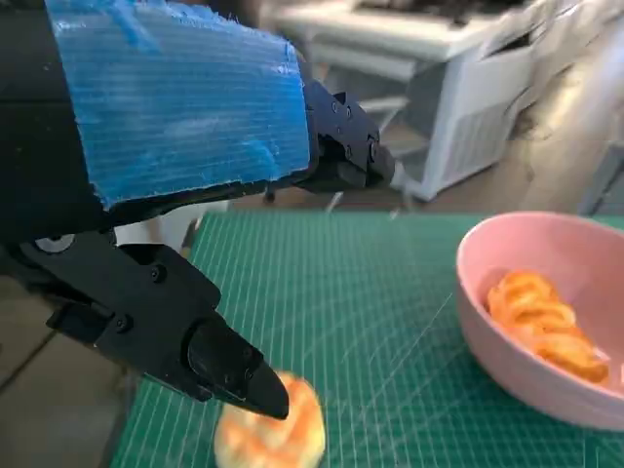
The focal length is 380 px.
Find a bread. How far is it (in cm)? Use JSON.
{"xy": [250, 441], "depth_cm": 24.2}
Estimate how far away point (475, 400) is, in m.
0.312
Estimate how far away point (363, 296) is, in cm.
39.5
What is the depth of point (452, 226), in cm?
49.2
